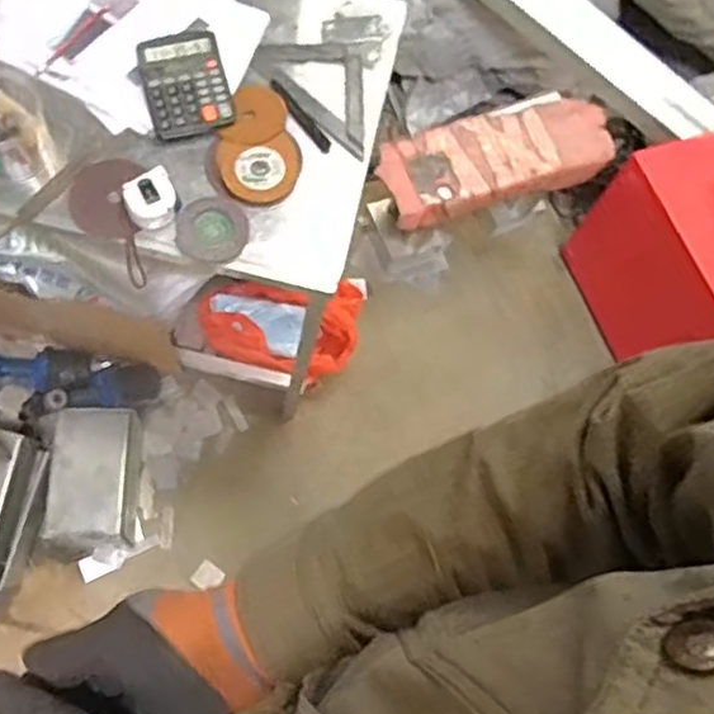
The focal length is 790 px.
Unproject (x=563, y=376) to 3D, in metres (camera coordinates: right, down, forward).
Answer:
(0.415, 0.043, 1.725)

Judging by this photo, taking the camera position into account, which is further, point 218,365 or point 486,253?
point 486,253

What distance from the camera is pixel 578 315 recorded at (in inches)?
68.80

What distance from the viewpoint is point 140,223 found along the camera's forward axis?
1.024 metres

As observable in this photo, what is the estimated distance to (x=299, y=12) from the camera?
45.47 inches

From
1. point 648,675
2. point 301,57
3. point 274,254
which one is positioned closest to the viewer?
point 648,675

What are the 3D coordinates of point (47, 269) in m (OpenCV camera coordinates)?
(-0.553, -0.156, 1.354)

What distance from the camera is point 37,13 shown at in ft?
3.558

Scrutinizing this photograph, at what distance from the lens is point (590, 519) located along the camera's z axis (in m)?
0.391

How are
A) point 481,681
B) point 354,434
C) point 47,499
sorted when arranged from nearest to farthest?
point 481,681, point 47,499, point 354,434

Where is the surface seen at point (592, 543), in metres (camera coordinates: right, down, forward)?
(0.108, 0.089, 0.393)

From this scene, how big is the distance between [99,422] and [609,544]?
1.139 meters

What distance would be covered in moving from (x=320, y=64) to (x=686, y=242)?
709 mm

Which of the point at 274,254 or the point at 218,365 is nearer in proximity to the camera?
the point at 274,254

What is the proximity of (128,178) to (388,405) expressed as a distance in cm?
79.7

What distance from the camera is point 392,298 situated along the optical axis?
1.686 m

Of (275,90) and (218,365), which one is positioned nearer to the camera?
(275,90)

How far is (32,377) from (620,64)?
1300 mm

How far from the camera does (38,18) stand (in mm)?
1083

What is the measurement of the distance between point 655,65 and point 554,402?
1448 millimetres

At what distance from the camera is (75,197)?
1015 mm

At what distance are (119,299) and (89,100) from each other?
0.367 metres

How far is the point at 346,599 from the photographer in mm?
436
